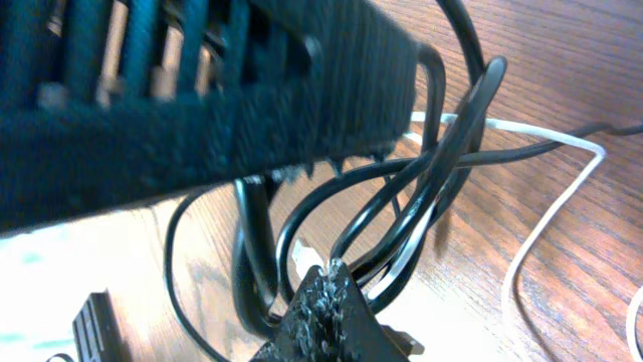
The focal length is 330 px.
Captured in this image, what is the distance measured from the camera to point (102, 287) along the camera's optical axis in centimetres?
51.9

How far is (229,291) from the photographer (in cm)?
36.2

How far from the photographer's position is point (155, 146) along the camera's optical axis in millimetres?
32

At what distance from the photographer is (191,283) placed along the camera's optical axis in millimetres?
402

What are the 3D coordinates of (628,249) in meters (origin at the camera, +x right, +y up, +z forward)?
(0.183, -0.042, 0.191)

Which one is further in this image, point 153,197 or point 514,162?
point 514,162

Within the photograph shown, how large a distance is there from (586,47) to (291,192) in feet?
0.901

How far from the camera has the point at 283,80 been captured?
0.037m

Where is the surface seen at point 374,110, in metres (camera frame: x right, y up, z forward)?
(0.007, 0.009, 0.042)

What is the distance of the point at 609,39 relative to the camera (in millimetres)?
228

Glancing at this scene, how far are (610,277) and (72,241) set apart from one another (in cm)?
79.4

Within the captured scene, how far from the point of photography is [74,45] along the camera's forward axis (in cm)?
3.4

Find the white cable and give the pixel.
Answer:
(565,139)

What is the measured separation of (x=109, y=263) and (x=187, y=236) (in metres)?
0.206

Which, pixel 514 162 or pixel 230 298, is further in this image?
pixel 230 298

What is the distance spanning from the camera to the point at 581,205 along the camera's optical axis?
210mm

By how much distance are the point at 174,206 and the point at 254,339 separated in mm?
240

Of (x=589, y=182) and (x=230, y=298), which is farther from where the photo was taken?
(x=230, y=298)
